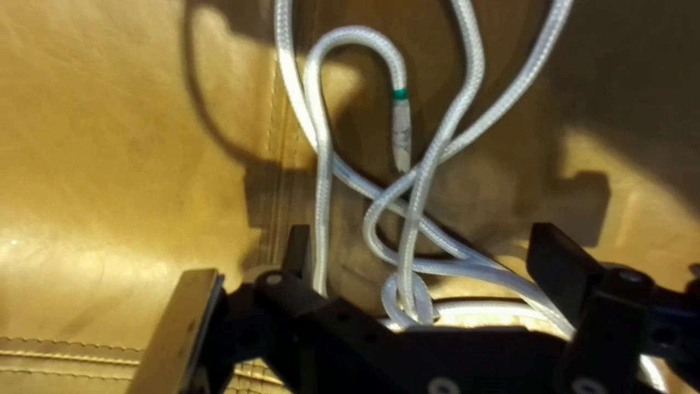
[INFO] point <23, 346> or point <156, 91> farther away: point <23, 346>
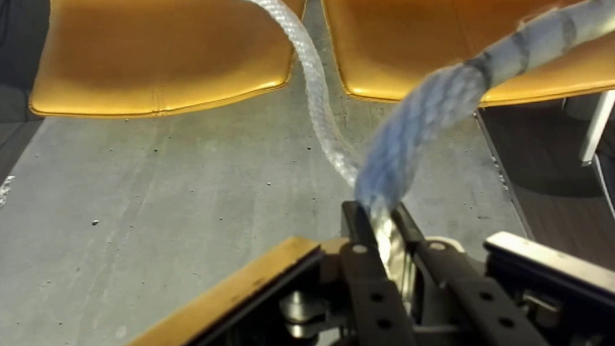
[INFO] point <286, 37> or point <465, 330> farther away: point <286, 37>
